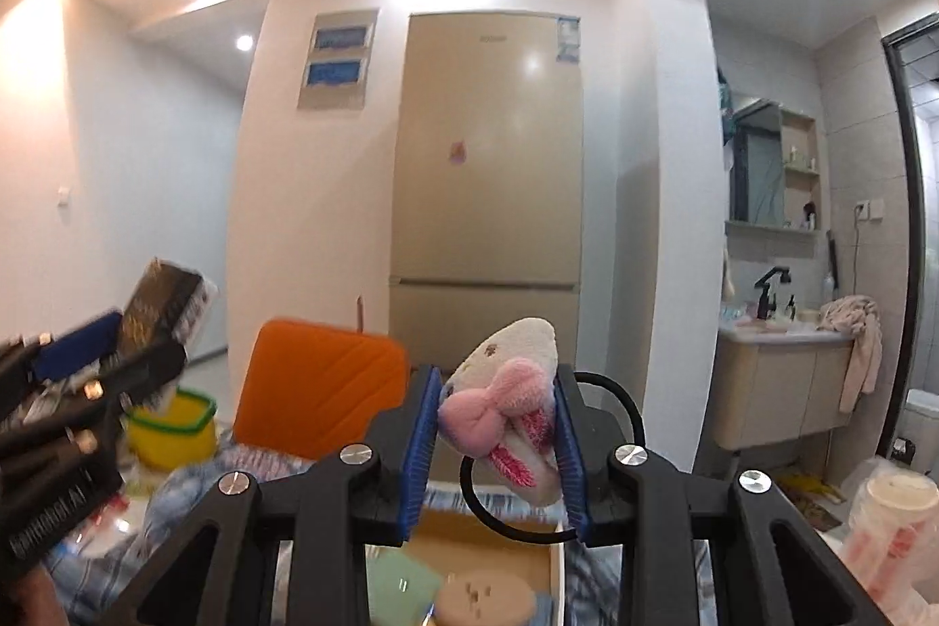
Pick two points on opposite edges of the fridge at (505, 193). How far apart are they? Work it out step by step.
True size ≈ 50.9 cm
Edge pixels: (393, 191), (581, 196)
Apparent size = √((581 - 393)² + (196 - 191)²) = 188 px
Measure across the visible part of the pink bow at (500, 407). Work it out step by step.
True size ≈ 2.8 cm
Edge pixels: (439, 416), (552, 400)
Apparent size = √((552 - 439)² + (416 - 400)²) = 114 px
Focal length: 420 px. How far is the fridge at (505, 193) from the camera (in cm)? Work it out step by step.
Distance = focal length × true size / apparent size = 420 × 50.9 / 188 = 113.7 cm
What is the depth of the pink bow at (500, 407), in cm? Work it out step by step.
Distance = focal length × true size / apparent size = 420 × 2.8 / 114 = 10.3 cm
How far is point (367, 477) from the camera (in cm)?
7.0
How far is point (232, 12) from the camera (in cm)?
174.3
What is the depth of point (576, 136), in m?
1.10
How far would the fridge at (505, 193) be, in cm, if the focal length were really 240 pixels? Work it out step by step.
Distance = focal length × true size / apparent size = 240 × 50.9 / 188 = 65.0 cm
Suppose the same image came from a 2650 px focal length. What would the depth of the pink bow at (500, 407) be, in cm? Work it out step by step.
Distance = focal length × true size / apparent size = 2650 × 2.8 / 114 = 65.1 cm
